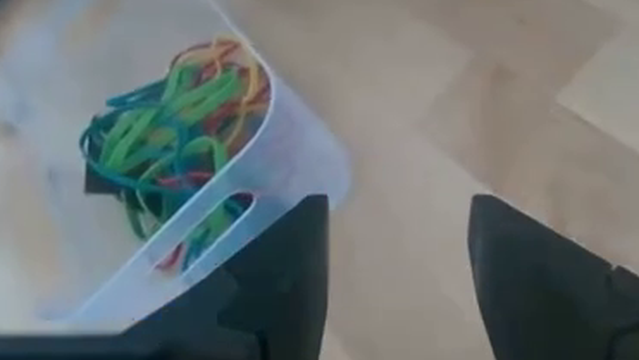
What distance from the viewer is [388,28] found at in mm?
298

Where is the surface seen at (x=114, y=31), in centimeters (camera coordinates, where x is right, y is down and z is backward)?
(-16.3, -11.9, -44.7)

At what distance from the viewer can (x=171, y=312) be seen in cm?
6.5

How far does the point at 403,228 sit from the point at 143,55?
0.847 feet

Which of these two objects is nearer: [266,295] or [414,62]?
[266,295]

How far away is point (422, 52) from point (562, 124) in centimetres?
8.3

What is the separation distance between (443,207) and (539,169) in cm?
4.4

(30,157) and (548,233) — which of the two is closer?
(548,233)

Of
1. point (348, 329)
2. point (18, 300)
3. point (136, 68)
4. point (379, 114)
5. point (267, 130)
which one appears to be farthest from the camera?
point (136, 68)

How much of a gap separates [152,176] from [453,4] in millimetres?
179

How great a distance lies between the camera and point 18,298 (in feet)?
1.236

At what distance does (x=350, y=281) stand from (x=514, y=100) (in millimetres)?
109

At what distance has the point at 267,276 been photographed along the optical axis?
0.239ft

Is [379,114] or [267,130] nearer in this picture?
[267,130]

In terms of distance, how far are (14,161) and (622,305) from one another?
0.472 metres

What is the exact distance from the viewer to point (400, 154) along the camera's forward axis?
265 mm

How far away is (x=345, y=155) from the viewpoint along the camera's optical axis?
0.914 feet

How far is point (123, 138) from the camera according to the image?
0.299 metres

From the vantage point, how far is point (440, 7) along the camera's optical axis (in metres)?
0.285

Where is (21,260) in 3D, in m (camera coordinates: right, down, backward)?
(-0.199, 0.053, -0.390)

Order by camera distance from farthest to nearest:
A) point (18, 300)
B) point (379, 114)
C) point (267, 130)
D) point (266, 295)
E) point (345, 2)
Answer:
point (18, 300) > point (345, 2) > point (379, 114) > point (267, 130) > point (266, 295)

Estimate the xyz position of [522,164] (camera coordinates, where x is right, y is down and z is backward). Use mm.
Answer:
(86, -7, -231)

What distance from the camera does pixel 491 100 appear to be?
249 mm
